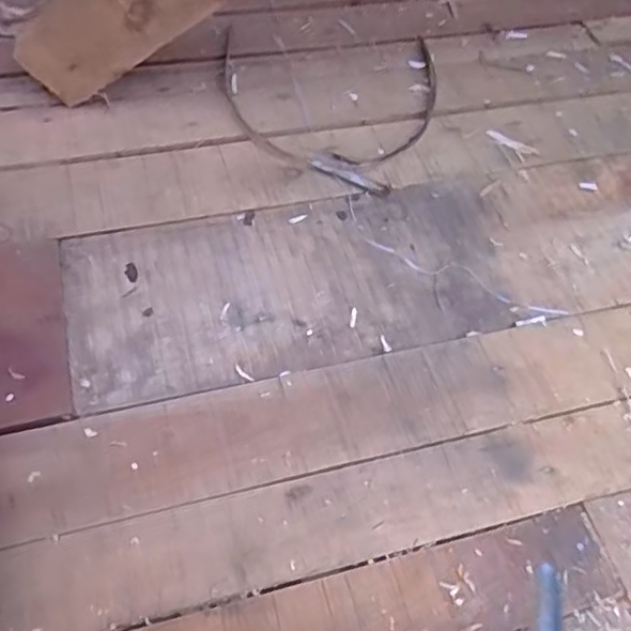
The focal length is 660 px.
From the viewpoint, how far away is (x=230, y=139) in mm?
761

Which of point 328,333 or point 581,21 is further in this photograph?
point 581,21

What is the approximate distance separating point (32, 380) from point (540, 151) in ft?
1.995

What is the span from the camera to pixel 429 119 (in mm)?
802

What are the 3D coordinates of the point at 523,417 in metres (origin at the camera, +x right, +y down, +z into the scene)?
(0.179, 0.088, 0.567)

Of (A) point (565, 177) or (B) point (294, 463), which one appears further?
(A) point (565, 177)

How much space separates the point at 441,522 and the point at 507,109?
1.788 ft

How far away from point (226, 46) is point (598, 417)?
24.79 inches

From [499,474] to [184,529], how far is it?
25.3 centimetres

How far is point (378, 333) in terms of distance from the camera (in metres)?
0.614

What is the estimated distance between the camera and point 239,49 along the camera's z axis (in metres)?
0.855

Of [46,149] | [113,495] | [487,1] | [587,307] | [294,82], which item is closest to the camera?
[113,495]

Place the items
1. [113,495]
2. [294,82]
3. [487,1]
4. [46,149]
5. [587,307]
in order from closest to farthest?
[113,495], [587,307], [46,149], [294,82], [487,1]

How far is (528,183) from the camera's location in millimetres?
741

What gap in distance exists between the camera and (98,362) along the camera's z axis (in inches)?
22.76

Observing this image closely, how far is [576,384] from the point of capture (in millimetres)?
586

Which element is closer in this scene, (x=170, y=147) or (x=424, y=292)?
(x=424, y=292)

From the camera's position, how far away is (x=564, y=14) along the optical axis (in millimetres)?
972

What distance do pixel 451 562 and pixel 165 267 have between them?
371mm

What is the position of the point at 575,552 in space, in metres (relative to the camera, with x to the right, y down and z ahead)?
(0.198, 0.180, 0.501)

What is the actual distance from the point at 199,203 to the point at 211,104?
168 millimetres

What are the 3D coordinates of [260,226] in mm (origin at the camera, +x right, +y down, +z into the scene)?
(-57, -93, 686)

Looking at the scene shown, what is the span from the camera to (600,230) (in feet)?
2.337
